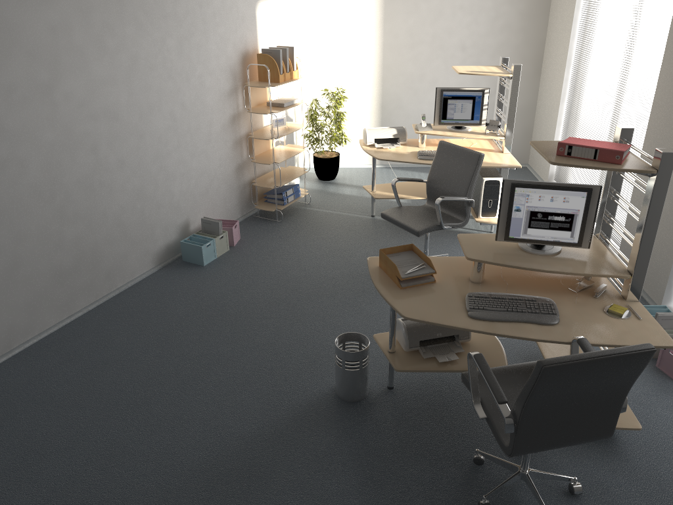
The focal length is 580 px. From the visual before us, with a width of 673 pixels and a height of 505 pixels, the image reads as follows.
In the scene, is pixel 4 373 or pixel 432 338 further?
pixel 4 373

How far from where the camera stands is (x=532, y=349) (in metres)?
4.02

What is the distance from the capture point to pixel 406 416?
3435mm

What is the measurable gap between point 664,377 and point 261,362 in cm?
262

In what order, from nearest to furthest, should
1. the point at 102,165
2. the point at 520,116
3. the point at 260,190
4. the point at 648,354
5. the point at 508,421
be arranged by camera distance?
the point at 648,354 < the point at 508,421 < the point at 102,165 < the point at 260,190 < the point at 520,116

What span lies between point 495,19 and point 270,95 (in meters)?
3.13

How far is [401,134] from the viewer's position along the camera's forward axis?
5.95 m

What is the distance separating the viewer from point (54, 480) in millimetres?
3024

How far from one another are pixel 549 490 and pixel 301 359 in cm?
172

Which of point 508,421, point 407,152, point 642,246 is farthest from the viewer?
point 407,152

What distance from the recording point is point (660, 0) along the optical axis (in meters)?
4.77

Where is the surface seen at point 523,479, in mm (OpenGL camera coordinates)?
(933, -1132, -2907)

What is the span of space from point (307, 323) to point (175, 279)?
4.42 feet

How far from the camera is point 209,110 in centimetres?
536

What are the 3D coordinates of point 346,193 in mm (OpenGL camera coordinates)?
(119, 687, -6804)

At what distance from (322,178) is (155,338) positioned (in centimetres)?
356

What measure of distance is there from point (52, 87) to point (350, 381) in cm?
276

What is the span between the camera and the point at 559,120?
6.61 m

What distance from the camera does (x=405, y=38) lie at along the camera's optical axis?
7.00 m

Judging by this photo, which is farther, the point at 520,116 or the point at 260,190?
the point at 520,116

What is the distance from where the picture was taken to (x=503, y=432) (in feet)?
8.59

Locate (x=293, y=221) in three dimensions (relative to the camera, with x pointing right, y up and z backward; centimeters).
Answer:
(-45, 32, -607)

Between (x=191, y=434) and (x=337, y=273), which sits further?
(x=337, y=273)
